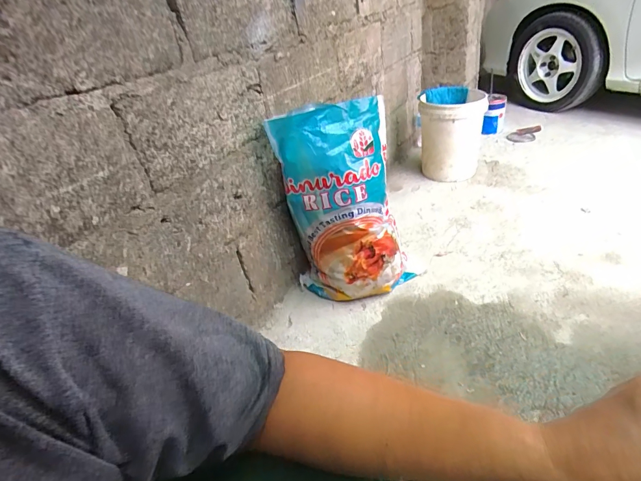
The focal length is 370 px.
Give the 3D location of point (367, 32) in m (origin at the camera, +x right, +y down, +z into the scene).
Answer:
(0.193, -0.819, 1.432)

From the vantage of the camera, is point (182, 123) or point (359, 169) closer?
point (182, 123)

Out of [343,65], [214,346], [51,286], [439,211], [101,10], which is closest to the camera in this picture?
[51,286]

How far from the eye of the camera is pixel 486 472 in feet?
0.790

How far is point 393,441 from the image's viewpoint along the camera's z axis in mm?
274

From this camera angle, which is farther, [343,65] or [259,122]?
[343,65]

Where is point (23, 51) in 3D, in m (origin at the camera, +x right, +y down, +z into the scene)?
(-0.430, -0.275, 0.577)

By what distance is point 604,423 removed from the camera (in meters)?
0.216

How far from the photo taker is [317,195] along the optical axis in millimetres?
1030

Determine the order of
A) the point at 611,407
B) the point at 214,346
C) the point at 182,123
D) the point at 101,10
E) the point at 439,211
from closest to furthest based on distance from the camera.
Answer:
the point at 611,407, the point at 214,346, the point at 101,10, the point at 182,123, the point at 439,211

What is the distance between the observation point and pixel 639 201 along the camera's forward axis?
56.65 inches

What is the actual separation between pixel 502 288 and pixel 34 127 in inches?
47.38

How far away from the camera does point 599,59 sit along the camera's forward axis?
77.98 inches

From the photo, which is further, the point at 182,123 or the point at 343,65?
the point at 343,65

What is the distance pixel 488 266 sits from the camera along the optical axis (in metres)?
1.238

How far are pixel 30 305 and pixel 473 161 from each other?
187.0 cm

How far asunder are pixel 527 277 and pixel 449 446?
1.087m

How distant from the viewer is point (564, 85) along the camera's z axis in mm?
2197

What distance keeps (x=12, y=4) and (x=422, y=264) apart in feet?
3.797

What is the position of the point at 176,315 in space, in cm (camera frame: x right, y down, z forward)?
(-10.2, 5.4, 27.5)

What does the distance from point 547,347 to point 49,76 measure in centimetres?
124.4

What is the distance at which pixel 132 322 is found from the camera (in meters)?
0.220

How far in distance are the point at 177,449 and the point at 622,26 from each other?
262.7 cm
